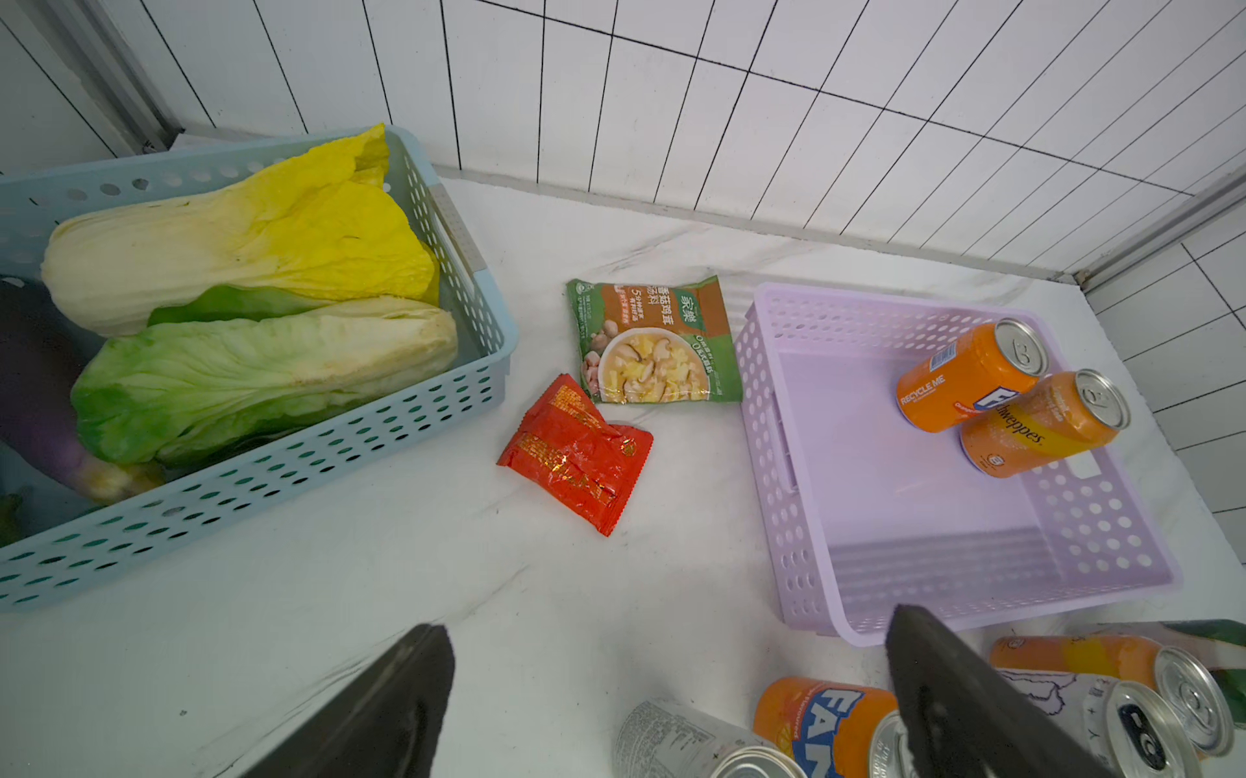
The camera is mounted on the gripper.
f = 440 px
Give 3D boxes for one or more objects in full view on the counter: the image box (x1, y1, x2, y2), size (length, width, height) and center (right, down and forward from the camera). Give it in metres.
- red snack packet: [498, 374, 653, 537]; [0.094, 0.074, 0.029]; [-0.032, 0.046, 0.334] m
- green snack packet: [567, 276, 742, 403]; [0.141, 0.116, 0.018]; [0.028, -0.040, 0.397] m

